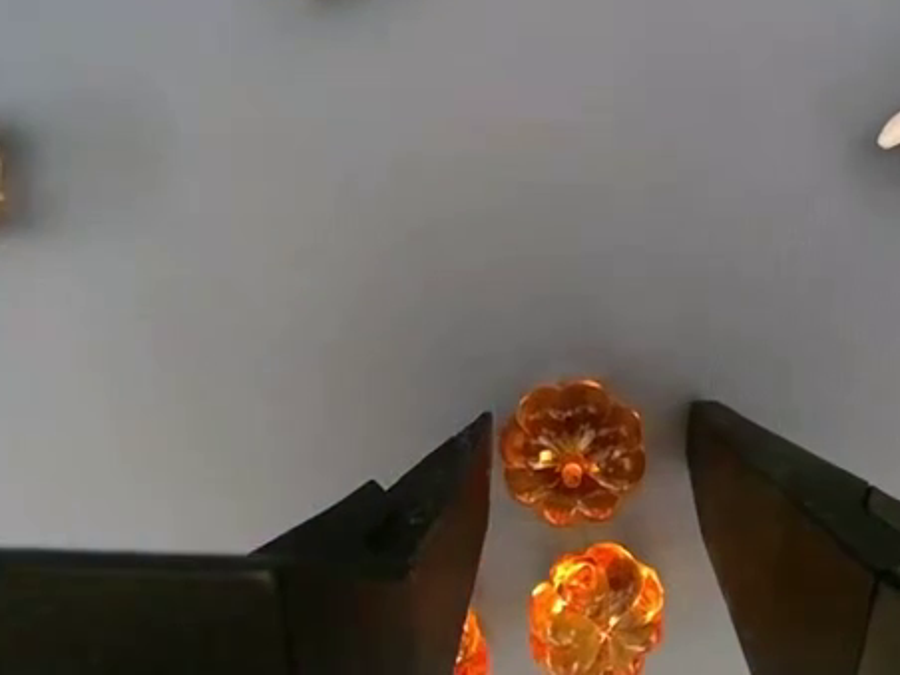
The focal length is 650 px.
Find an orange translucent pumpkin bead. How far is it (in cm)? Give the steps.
Position in the image: (600, 596)
Edges: (530, 609), (662, 609)
Apparent size = 662 - 530 = 132 px
Physical size ≈ 2.0 cm
Distance = focal length * physical size / apparent size = 650 * 2.0 / 132 = 9.8 cm
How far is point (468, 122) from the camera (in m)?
0.10
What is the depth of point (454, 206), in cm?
9.8
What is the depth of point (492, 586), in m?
0.11
